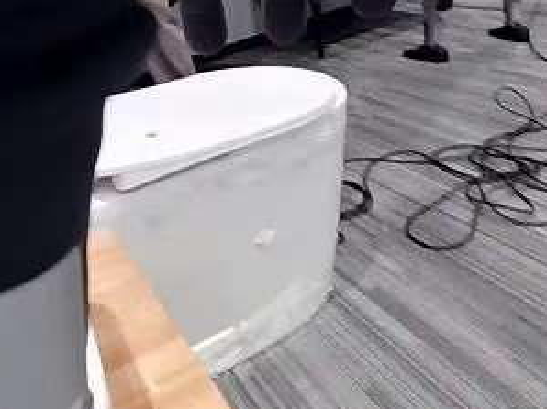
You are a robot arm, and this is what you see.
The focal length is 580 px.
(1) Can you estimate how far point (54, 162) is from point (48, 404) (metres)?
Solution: 0.039m
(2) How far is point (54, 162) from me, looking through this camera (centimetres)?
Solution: 6.3cm
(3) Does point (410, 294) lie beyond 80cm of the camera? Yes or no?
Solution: yes
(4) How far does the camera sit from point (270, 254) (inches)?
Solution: 35.8in
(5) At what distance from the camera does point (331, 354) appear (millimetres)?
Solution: 1018mm
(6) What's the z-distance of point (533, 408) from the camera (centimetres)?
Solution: 90.1cm
